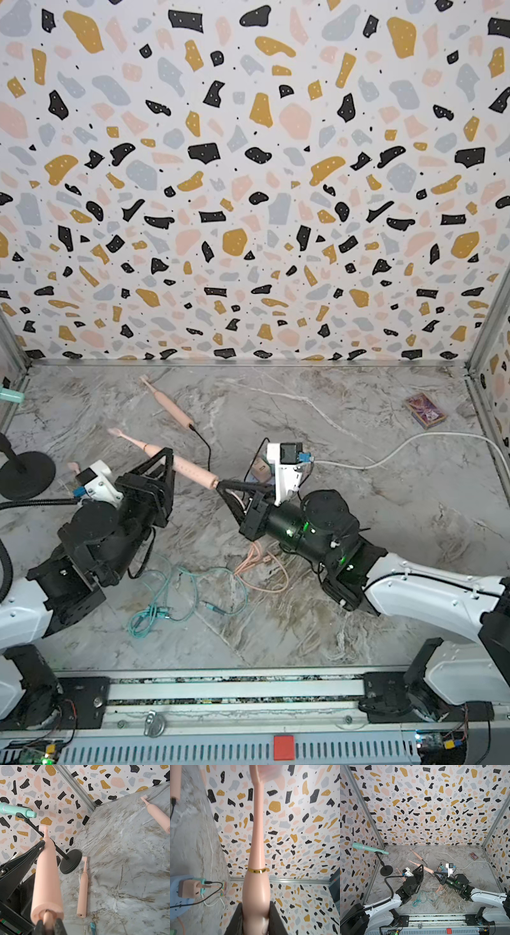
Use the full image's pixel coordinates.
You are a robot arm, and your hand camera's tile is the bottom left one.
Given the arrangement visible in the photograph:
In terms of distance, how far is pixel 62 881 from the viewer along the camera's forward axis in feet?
1.837

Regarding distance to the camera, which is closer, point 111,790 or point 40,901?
point 40,901

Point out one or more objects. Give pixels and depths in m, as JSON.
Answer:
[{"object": "plug", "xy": [48, 914], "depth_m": 0.092}]

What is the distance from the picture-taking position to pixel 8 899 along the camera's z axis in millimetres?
151

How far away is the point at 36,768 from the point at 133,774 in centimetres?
43.2

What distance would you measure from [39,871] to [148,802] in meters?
0.501

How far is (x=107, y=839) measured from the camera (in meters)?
0.548

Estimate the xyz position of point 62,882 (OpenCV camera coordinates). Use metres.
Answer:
(-0.094, 0.120, 0.560)

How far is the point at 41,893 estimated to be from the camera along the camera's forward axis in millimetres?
101

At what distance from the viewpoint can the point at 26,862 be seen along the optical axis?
154 mm

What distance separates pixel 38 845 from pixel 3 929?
99 millimetres

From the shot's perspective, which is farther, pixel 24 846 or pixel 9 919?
pixel 24 846

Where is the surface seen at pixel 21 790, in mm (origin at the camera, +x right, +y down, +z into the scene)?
(-304, -268, 618)

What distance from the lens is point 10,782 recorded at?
0.586 meters

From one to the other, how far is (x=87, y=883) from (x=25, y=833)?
0.383 meters

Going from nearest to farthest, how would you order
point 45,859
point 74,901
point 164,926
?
point 45,859 → point 164,926 → point 74,901

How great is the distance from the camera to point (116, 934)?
12.56 inches

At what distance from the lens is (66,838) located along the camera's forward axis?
2.516ft
